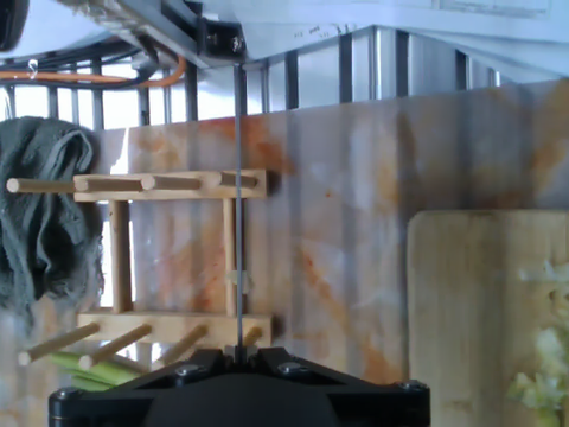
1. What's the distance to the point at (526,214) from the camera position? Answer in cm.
36.2 cm
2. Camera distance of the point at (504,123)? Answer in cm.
37.8 cm
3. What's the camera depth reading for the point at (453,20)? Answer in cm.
37.3 cm
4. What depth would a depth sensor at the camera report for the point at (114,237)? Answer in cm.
41.9 cm
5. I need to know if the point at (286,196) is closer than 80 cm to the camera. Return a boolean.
true
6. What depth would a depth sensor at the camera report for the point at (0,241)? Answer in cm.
40.4 cm
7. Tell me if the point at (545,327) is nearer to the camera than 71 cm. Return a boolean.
true
